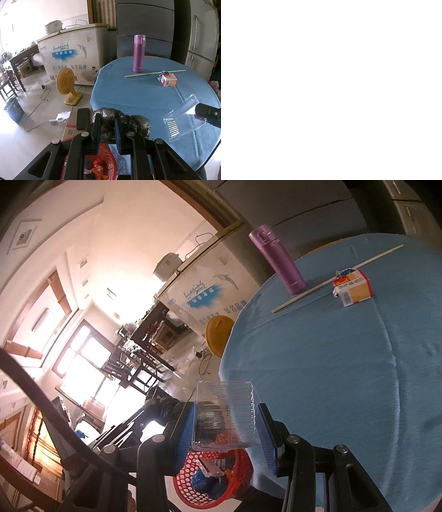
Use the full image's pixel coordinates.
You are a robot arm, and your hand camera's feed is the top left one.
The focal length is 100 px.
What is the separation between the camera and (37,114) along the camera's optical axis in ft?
3.366

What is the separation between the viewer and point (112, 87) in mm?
440

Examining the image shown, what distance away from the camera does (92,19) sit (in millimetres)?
1305

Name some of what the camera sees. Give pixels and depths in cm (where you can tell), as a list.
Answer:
- container (182,120): 27.6 cm
- long pale stick (155,73): 54.5 cm
- upright purple thermos (138,53): 48.1 cm
- crumpled black plastic bag (131,123)
- round table (137,96): 39.0 cm

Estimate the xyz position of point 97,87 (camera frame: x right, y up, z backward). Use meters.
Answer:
(-0.061, 0.011, -0.438)

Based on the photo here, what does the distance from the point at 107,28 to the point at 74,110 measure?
50.07 inches

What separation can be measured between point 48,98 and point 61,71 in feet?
2.043

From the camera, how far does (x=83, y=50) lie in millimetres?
1064

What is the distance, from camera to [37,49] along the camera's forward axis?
160.4 centimetres

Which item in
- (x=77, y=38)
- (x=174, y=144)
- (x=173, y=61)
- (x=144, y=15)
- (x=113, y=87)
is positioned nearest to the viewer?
(x=174, y=144)

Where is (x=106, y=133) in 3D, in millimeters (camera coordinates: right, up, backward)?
(-5, -57, -117)

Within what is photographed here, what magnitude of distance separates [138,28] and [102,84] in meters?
0.692

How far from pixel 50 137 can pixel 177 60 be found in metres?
1.883

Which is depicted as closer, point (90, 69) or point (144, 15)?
point (144, 15)

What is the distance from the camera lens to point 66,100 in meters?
1.175

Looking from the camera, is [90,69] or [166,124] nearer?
[166,124]

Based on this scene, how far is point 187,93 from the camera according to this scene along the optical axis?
38.8cm

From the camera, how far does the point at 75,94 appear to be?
1.243 meters
